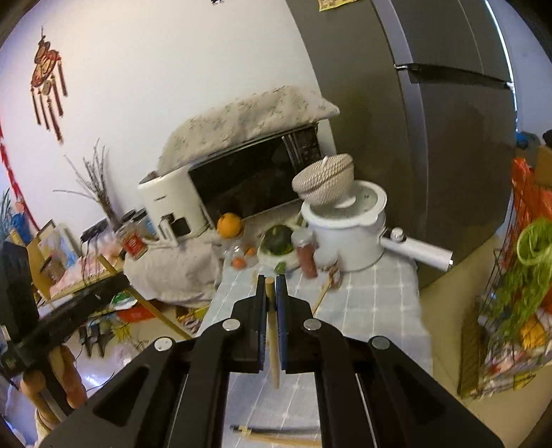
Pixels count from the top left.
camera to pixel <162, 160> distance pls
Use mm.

about 580 millimetres

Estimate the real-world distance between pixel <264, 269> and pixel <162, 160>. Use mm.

about 479 millimetres

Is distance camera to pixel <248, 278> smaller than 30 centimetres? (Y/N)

N

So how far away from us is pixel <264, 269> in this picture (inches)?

about 28.0 inches

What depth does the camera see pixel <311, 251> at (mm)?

about 568 millimetres

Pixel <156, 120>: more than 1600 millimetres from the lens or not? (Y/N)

N

